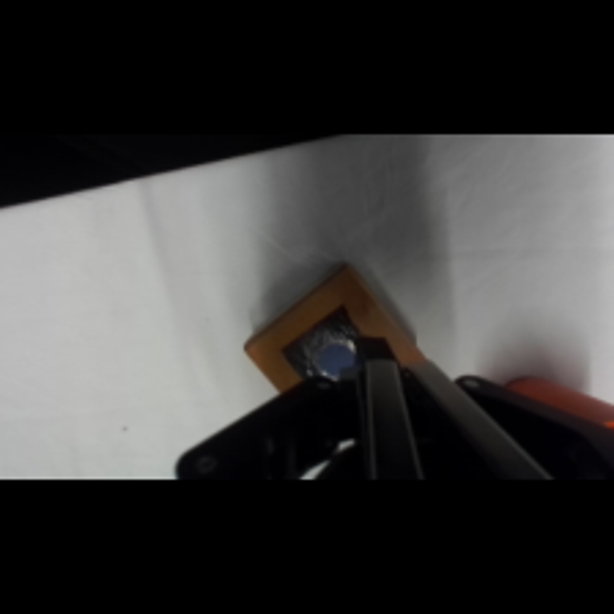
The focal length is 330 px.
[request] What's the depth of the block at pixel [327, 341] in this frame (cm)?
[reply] I'd estimate 21.1 cm.
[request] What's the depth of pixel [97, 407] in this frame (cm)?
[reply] I'd estimate 26.7 cm.
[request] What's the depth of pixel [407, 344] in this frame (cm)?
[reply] I'd estimate 20.9 cm.
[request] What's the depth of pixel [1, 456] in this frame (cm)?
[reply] I'd estimate 28.0 cm.
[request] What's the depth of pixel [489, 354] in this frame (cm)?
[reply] I'd estimate 24.5 cm.
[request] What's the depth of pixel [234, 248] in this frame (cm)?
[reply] I'd estimate 23.7 cm.
